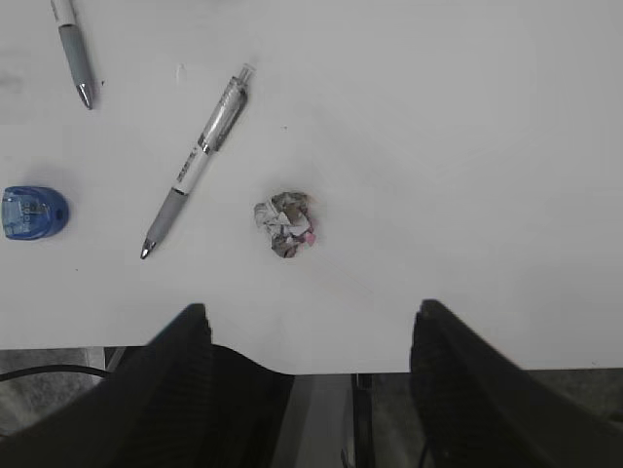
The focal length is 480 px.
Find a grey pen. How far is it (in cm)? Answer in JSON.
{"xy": [230, 106], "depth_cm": 31.3}
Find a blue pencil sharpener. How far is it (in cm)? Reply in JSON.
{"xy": [35, 212], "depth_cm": 32.5}
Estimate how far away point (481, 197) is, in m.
0.312
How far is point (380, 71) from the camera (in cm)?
31.0
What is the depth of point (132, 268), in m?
0.339
